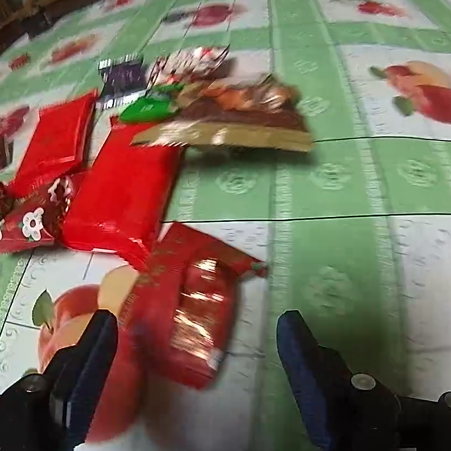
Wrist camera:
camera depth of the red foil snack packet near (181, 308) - 134 millimetres
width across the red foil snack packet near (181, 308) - 46 millimetres
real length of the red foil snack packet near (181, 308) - 65 millimetres
